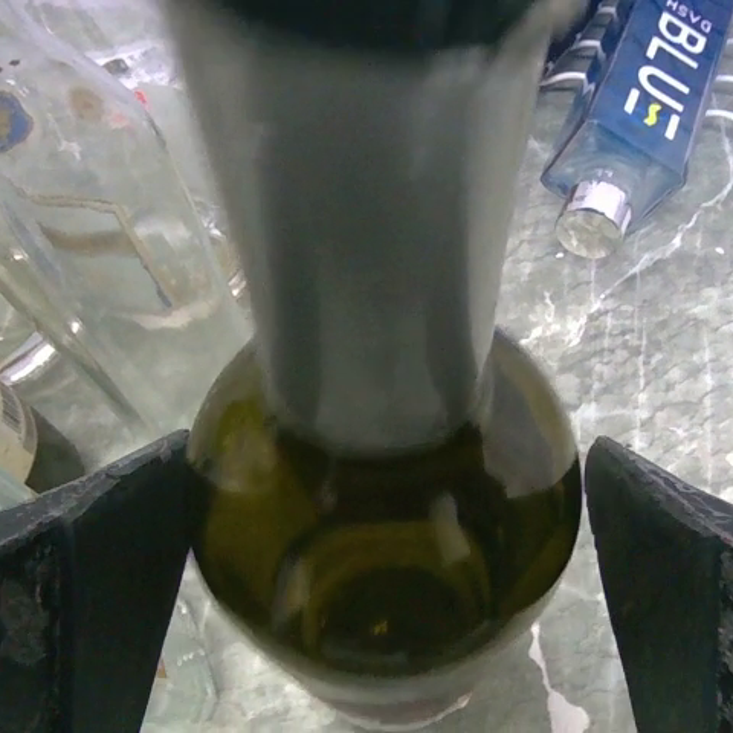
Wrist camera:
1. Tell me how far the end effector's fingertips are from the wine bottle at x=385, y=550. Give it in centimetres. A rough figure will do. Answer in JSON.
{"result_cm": 4}
